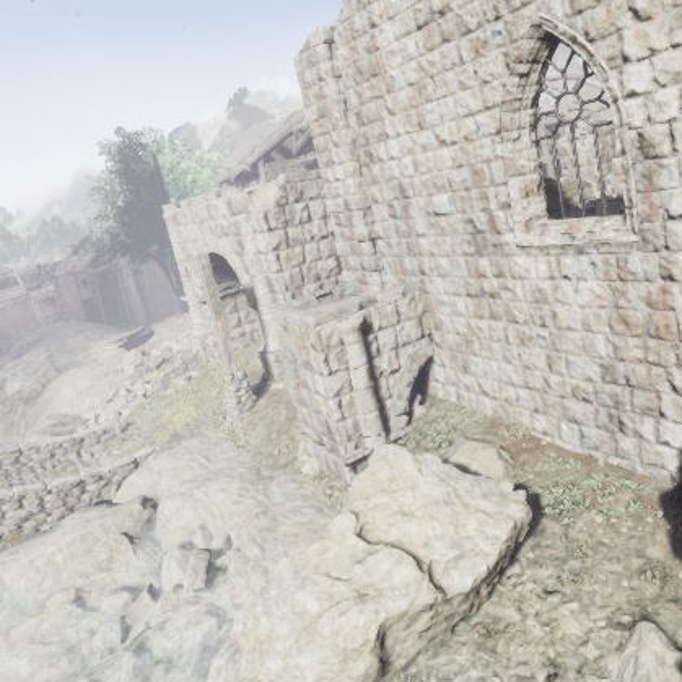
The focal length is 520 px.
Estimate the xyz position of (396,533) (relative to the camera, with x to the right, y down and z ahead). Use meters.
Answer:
(0.77, 2.57, 7.29)

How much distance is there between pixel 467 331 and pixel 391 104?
481 cm

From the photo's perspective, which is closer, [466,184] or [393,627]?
[393,627]

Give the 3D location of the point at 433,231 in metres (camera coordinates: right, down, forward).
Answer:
(1.90, -2.24, 10.32)

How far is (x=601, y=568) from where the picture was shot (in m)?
7.28

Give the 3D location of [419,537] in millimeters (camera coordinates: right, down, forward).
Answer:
(1064, 2595, 7161)

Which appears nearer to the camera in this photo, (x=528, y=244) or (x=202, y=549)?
(x=528, y=244)

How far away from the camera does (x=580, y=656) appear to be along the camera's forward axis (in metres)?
6.53

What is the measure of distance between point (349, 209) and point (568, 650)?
9038 millimetres

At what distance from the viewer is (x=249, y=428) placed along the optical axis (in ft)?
49.3

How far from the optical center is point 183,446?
605 inches

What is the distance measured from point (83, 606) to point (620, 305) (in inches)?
447

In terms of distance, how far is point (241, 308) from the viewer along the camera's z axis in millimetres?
21231

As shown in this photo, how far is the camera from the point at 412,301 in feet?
36.8

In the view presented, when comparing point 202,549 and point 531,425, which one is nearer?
point 531,425

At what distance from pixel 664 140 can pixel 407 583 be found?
21.3 ft

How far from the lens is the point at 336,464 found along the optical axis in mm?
11366

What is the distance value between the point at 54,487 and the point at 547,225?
13397 mm

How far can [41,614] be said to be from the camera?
1074cm

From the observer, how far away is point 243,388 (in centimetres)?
1546

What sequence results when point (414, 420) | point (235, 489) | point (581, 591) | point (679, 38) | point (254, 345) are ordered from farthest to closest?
point (254, 345) → point (235, 489) → point (414, 420) → point (581, 591) → point (679, 38)

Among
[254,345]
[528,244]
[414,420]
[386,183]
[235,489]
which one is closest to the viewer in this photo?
[528,244]

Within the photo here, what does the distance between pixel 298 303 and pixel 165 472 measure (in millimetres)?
6099
